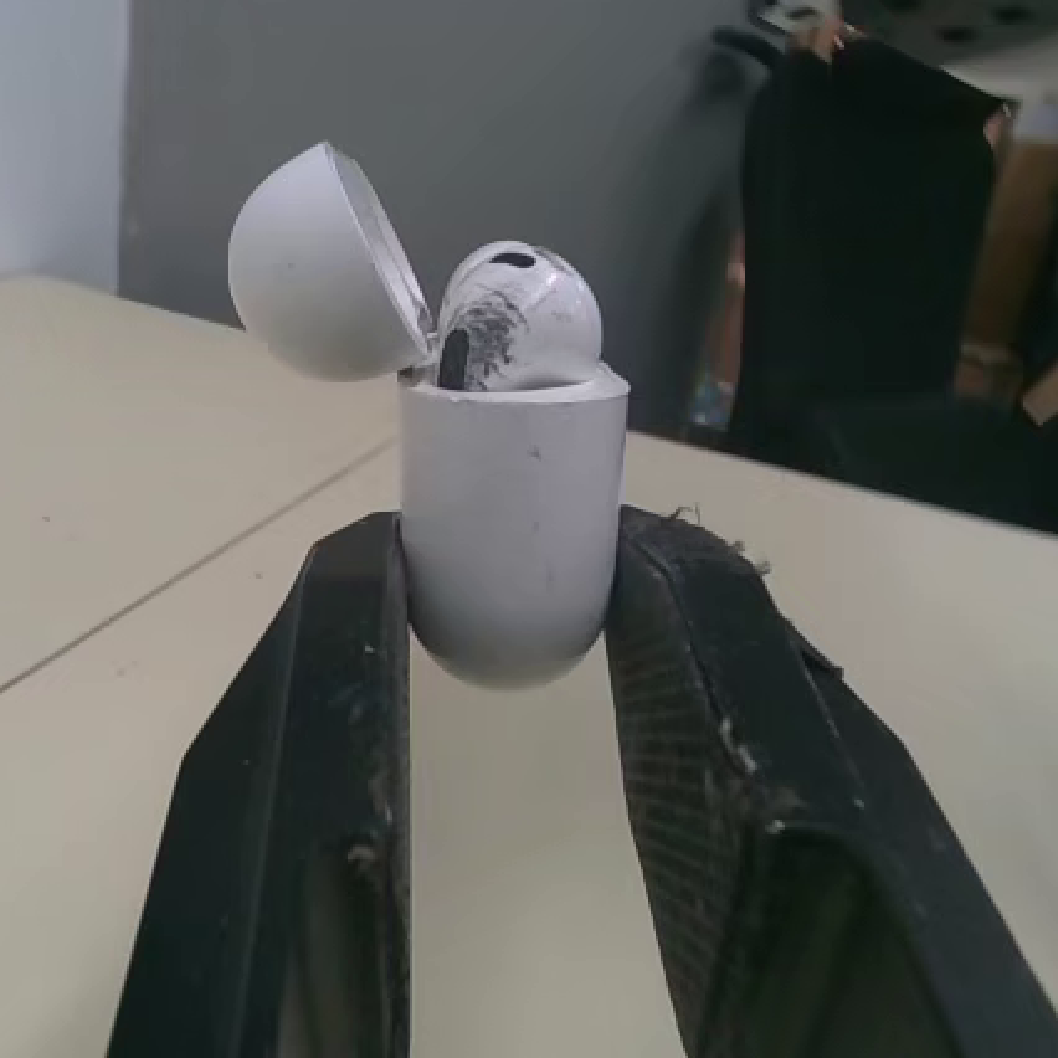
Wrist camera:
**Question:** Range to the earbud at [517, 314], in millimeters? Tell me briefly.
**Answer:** The estimated depth of the earbud at [517, 314] from the camera is 83 mm.

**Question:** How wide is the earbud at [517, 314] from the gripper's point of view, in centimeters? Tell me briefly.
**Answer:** The physical width of the earbud at [517, 314] comes out to 1.4 cm.

